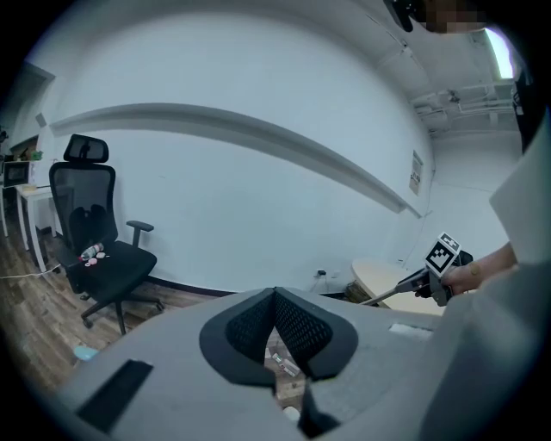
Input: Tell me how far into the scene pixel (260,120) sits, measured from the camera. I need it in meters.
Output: Roughly 0.694 m.
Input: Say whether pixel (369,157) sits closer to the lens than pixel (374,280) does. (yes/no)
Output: No.
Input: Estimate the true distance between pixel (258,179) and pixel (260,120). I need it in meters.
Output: Somewhere around 0.404 m.
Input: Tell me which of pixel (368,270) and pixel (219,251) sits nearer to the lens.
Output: The closer one is pixel (368,270).
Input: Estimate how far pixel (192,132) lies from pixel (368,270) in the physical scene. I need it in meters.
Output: Straight line: 1.548 m.
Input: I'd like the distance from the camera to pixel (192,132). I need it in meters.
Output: That's 0.724 m.
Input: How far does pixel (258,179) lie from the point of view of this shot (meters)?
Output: About 0.925 m from the camera.
